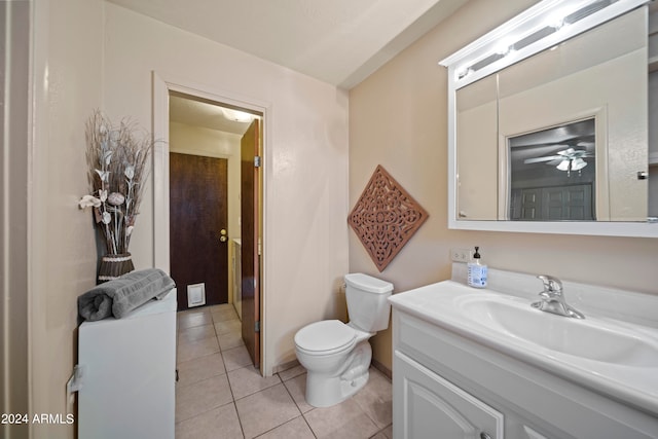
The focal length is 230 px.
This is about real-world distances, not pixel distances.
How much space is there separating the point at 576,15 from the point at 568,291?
110 centimetres

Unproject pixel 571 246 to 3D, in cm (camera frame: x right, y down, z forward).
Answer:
(99, 11, 93)

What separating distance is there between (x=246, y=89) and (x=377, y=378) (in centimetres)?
236

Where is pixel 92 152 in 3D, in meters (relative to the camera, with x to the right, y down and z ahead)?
(-1.15, -0.32, 1.11)

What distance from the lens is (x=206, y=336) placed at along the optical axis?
229 centimetres

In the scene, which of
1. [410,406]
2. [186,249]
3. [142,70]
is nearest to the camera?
[410,406]

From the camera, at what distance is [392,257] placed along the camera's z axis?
5.48 feet

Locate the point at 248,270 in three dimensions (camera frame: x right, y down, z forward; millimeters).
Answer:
(-720, 459, 2037)

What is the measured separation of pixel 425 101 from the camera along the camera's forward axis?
148cm

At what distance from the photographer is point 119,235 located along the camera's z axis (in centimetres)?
115

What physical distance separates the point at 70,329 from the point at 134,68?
139 cm

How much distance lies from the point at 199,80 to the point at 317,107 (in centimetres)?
88

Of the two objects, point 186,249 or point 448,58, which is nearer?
point 448,58

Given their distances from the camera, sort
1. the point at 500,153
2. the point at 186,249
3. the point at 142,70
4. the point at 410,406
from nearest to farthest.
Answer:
the point at 410,406 < the point at 500,153 < the point at 142,70 < the point at 186,249

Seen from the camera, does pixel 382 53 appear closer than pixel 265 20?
No

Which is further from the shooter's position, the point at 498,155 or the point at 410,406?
the point at 498,155

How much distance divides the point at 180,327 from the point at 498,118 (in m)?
3.25

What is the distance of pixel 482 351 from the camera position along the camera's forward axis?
2.36 feet

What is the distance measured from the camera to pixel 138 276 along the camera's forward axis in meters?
1.07

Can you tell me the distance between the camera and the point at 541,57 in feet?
3.28

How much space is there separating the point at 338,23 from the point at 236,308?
3029 mm

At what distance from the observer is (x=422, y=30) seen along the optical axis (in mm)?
1443

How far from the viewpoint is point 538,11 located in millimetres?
966
